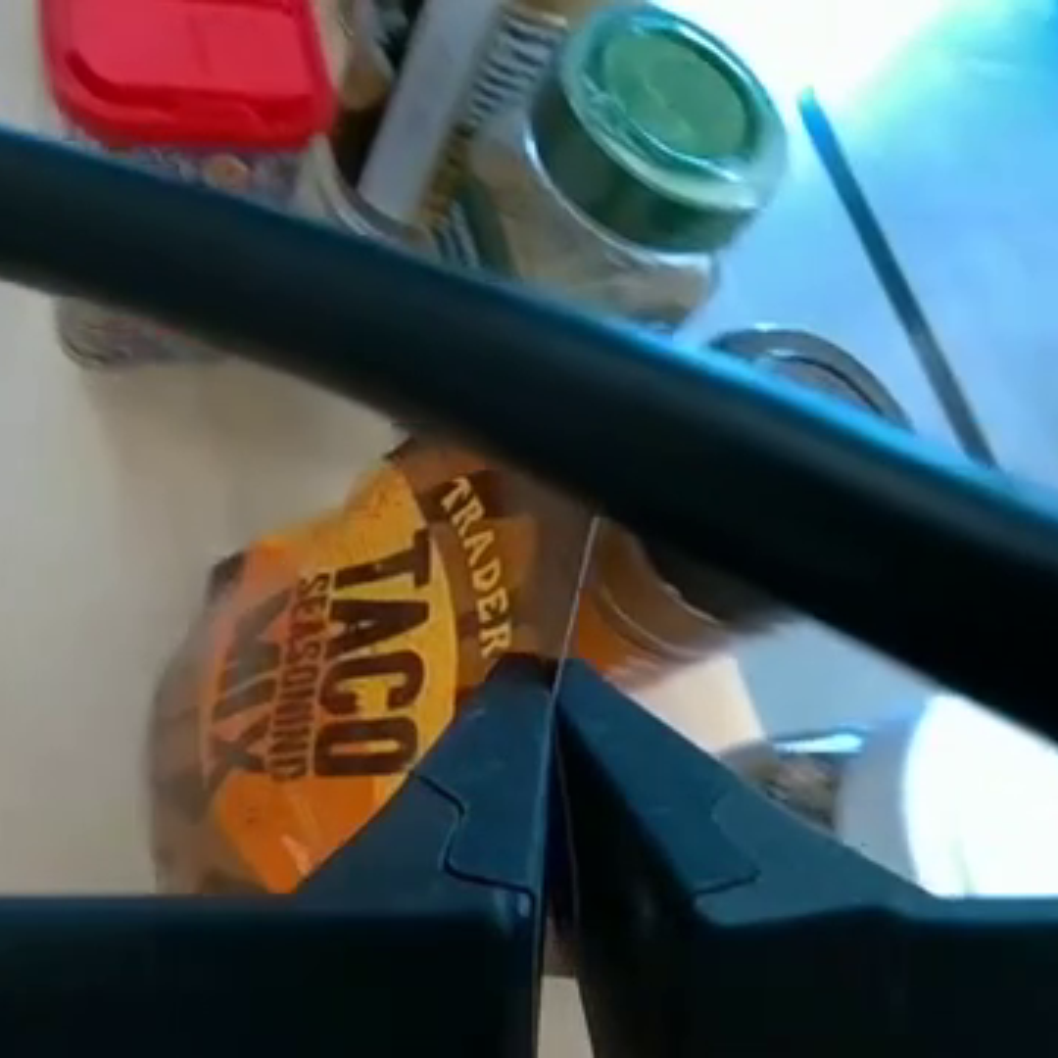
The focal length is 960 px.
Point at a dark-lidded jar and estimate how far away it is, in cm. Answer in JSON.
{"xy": [630, 166], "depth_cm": 15.4}
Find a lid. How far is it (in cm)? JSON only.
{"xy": [180, 72], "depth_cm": 15.6}
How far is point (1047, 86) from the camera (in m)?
2.44
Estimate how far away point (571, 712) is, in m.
0.09
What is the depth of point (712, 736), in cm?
39.3
